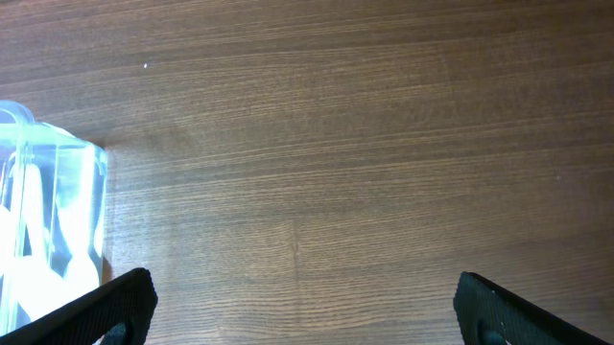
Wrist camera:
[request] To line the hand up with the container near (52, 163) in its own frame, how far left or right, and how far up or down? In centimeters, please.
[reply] left by 25 cm / down by 5 cm
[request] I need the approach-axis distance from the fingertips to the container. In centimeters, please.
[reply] 21 cm
